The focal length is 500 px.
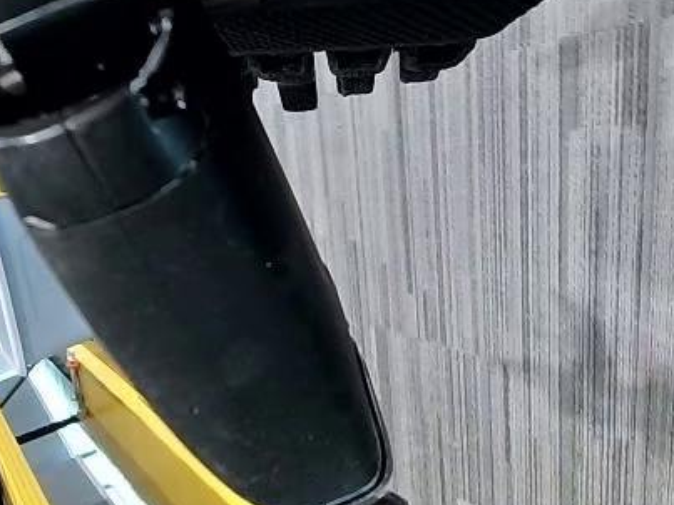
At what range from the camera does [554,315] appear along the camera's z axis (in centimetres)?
71.4

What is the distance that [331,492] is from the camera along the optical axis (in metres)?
0.092

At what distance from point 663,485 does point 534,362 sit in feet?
0.651

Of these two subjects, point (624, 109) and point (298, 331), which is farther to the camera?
point (624, 109)

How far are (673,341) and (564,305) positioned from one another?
0.124 meters

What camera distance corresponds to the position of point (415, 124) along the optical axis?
2.742 feet

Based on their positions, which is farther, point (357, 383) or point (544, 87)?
point (544, 87)

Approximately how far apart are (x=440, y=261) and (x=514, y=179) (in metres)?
0.189

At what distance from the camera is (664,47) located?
557mm

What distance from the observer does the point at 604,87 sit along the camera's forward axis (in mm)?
609

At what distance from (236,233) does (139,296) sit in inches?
0.61

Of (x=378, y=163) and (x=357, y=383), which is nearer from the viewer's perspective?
(x=357, y=383)

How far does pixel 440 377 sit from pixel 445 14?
2.883 feet

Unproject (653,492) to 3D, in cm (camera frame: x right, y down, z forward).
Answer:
(39.3, 29.9, 67.1)

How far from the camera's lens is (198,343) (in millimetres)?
71

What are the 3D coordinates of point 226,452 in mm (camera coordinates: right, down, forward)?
(-18, 32, 83)

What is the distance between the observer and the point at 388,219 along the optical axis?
36.28 inches

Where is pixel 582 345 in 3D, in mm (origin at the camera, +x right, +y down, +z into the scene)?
(322, 121, 696)

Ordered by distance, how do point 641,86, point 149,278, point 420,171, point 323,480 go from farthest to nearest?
1. point 420,171
2. point 641,86
3. point 323,480
4. point 149,278

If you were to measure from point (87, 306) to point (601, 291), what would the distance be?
69.8cm

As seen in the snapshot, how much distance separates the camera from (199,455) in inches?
3.32

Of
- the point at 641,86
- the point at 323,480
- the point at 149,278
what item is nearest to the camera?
the point at 149,278

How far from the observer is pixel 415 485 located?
986 millimetres
